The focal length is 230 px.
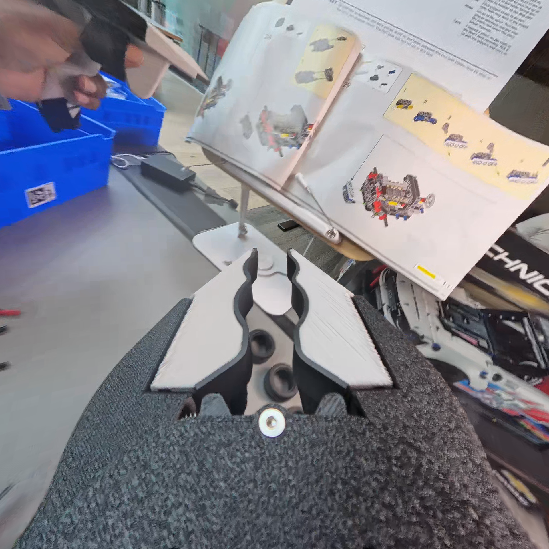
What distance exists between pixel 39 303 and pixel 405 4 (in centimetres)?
55.4

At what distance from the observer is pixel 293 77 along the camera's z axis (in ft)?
0.96

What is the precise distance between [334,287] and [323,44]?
0.33m

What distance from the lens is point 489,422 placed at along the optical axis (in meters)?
0.32

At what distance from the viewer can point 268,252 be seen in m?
0.49

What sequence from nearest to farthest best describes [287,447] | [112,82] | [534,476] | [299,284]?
[287,447]
[299,284]
[534,476]
[112,82]

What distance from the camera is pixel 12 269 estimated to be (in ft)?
0.90

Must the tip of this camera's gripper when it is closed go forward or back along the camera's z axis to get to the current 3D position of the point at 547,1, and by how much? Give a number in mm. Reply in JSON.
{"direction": "forward", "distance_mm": 97}

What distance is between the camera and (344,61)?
0.27 m

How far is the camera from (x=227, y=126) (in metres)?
0.32

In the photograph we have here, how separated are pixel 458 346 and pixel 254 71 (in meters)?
0.47

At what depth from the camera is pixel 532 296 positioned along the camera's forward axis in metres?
0.26

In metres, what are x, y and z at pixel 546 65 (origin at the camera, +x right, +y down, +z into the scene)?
(2.643, -2.031, 2.240)

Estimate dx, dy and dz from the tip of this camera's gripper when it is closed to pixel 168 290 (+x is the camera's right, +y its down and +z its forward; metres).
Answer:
(-0.156, 0.038, 0.187)

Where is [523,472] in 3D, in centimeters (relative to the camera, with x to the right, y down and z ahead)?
(32.9, 26.2, 30.5)

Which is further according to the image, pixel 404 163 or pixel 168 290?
pixel 168 290

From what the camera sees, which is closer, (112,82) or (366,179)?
(366,179)

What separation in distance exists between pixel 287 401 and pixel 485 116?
1.328 ft

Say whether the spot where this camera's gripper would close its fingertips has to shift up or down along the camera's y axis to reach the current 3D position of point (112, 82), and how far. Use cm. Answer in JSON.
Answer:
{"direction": "up", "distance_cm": 44.7}

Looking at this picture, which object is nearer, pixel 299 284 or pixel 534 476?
pixel 299 284

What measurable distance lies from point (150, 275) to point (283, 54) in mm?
348

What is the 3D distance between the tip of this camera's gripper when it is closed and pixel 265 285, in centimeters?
27.3

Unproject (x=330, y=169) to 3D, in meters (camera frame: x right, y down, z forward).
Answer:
(0.073, -0.135, 0.297)

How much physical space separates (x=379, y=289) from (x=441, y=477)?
0.36 m

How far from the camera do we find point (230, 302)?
0.09 metres

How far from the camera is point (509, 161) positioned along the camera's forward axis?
0.840 ft

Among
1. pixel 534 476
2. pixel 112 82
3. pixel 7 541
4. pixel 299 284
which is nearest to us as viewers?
pixel 299 284
